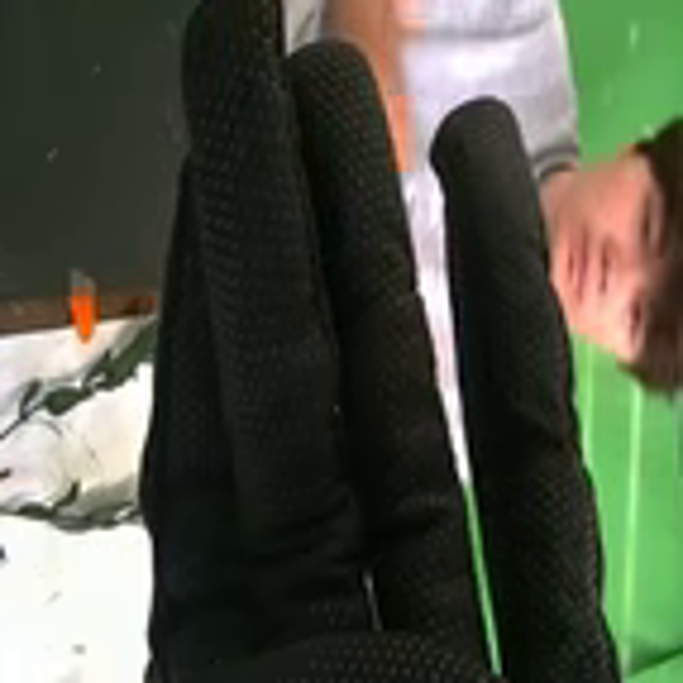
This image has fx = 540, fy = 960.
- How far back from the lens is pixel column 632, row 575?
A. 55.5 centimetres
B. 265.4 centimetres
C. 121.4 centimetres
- C.
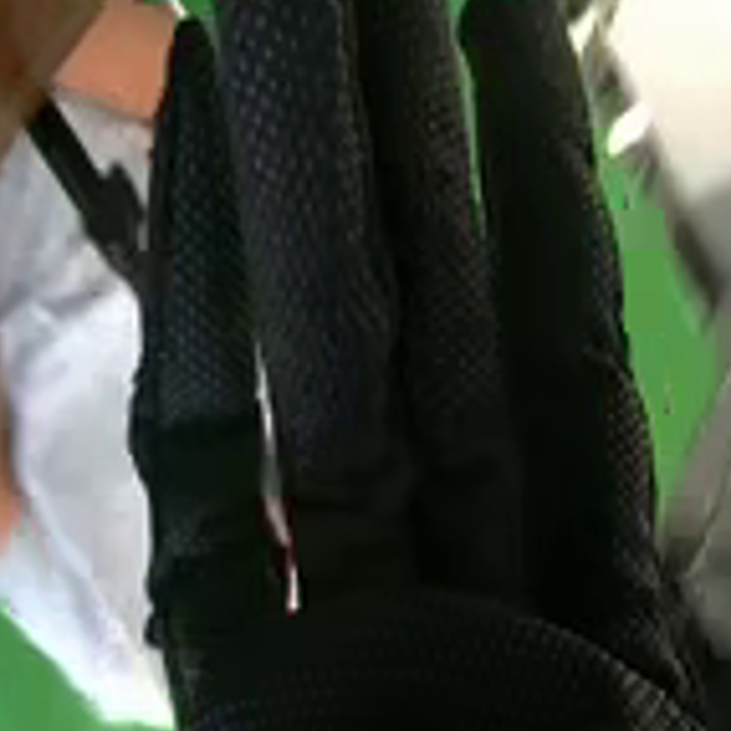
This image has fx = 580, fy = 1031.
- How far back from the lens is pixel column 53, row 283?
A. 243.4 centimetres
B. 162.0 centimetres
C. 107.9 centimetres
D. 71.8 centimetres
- D.
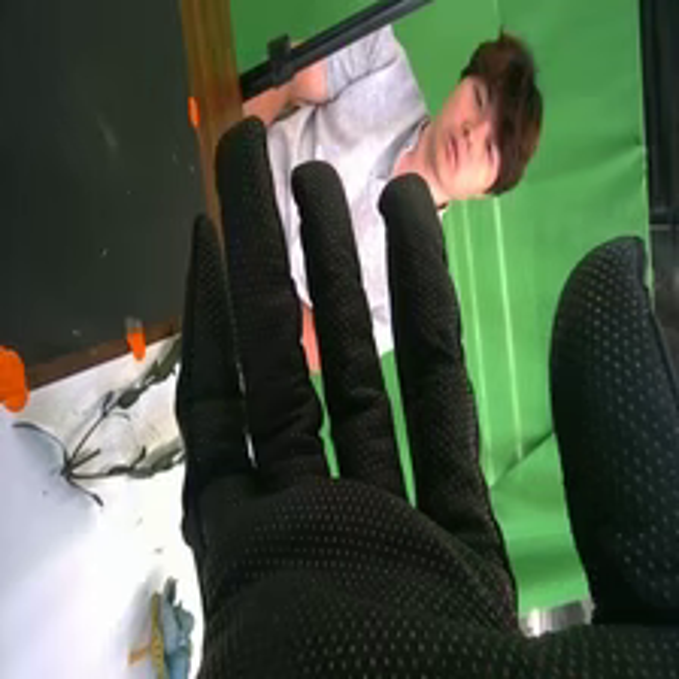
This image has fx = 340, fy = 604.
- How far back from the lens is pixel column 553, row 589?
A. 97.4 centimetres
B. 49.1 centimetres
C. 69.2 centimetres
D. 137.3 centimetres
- D.
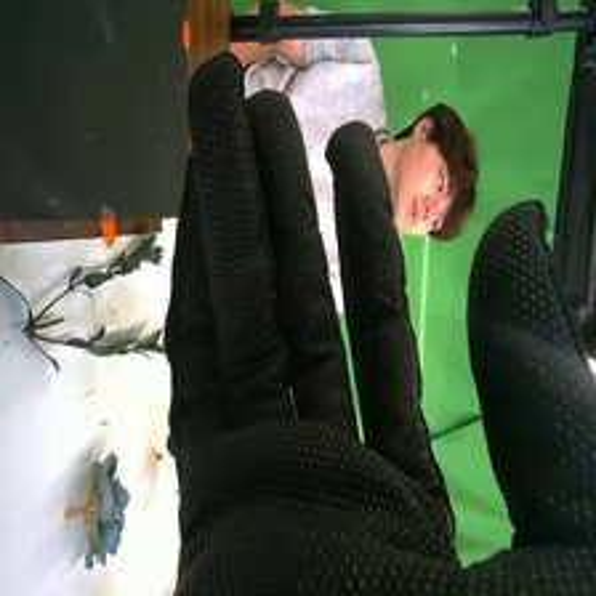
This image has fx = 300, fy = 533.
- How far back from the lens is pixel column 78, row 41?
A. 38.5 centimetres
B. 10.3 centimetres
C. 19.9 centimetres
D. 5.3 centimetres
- C.
